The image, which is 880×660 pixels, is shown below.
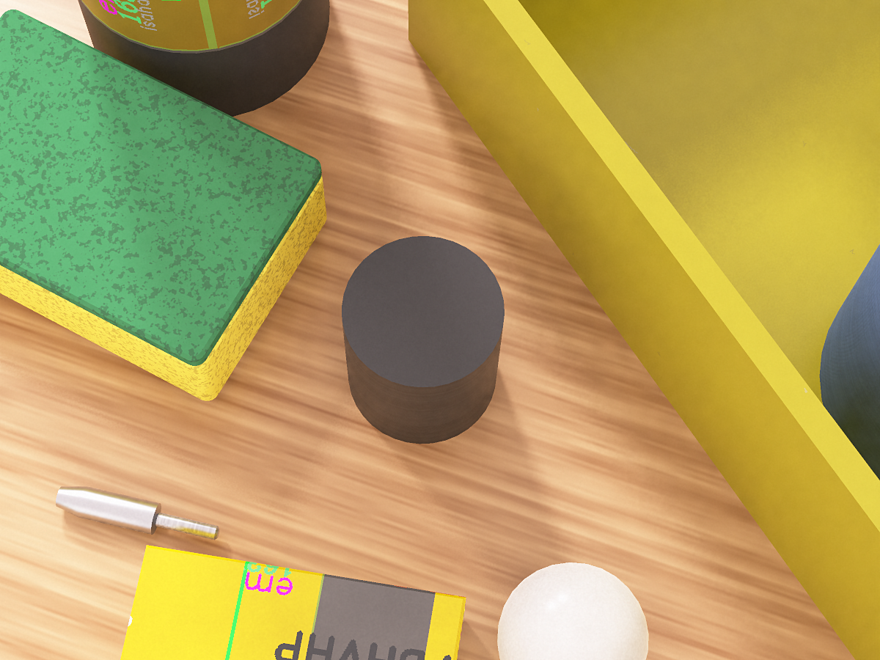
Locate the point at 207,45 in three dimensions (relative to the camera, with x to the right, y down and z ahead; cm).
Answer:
(-6.6, -8.1, 49.2)

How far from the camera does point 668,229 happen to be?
43.8 cm

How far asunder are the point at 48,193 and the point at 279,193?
0.211 feet

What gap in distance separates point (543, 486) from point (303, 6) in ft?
0.513

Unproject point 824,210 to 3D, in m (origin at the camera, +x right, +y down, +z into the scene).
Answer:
(0.116, -0.036, 0.521)

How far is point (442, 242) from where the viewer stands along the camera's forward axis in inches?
18.28

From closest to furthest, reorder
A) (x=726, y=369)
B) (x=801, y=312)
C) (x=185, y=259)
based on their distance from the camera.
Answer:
(x=726, y=369) < (x=185, y=259) < (x=801, y=312)

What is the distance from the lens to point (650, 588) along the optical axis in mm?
481

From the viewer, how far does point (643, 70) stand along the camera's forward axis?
0.537 metres

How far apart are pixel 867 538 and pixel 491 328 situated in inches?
4.33

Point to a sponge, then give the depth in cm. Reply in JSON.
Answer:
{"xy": [142, 209], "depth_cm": 48.1}

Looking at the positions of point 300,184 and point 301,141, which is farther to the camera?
point 301,141

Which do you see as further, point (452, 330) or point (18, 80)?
point (18, 80)

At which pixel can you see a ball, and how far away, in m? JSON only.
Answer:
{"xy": [572, 617], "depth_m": 0.438}

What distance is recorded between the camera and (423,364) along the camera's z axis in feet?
1.482

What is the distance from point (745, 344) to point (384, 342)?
9.4 centimetres

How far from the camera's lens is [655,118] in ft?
1.742

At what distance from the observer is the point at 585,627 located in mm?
437

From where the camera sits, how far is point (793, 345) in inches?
19.87
